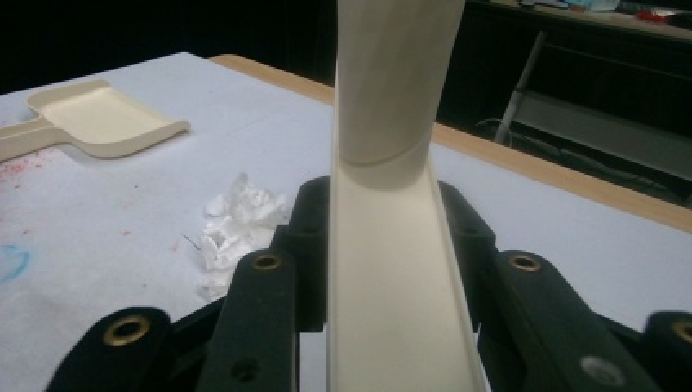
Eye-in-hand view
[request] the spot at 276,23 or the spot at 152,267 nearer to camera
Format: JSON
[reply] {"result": "spot at 152,267"}
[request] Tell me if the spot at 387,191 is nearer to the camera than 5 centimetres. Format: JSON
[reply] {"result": false}
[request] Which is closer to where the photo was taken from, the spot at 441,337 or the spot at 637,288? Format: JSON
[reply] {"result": "spot at 441,337"}
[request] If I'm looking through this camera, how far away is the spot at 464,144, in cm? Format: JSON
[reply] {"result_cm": 48.3}
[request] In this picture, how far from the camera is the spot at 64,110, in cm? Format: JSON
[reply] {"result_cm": 42.2}
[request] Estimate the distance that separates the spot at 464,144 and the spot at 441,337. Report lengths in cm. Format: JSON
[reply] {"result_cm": 45.2}
